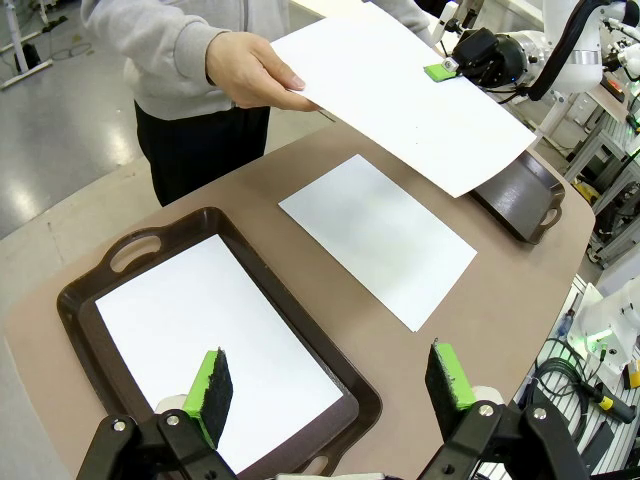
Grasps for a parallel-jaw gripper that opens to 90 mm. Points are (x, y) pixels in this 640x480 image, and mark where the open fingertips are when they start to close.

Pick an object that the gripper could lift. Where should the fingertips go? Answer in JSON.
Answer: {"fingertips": [[228, 91], [282, 52]]}

